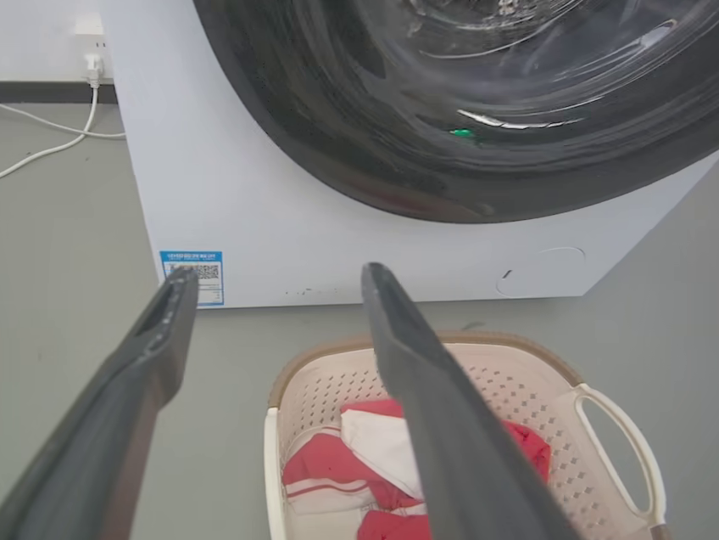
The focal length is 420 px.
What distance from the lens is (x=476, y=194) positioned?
391 millimetres

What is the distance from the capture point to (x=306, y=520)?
0.421 m

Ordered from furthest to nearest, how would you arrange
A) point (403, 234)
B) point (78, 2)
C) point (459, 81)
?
point (78, 2) → point (403, 234) → point (459, 81)

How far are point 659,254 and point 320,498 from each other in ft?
2.444

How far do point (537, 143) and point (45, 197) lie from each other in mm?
749

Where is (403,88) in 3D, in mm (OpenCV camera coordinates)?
(33, -141, 326)

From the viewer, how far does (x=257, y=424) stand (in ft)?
1.576

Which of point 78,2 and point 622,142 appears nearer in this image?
point 622,142

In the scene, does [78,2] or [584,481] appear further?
[78,2]

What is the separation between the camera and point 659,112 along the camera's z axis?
363 millimetres

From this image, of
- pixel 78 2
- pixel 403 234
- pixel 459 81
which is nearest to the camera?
pixel 459 81

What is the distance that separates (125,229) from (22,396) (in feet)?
0.957

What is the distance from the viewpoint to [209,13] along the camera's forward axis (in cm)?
23.1

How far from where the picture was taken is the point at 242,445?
0.463 metres

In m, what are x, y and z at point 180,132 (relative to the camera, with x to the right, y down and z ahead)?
(-0.146, -0.113, 0.318)

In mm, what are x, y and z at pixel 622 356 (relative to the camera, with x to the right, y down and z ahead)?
(374, 123, 658)

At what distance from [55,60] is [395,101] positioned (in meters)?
0.873

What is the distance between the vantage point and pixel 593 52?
1.157 ft

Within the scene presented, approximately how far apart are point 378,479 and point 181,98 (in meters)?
0.394

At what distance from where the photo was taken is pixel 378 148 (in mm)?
338

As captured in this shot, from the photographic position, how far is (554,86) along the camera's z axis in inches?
14.18

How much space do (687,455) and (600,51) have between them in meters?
0.508
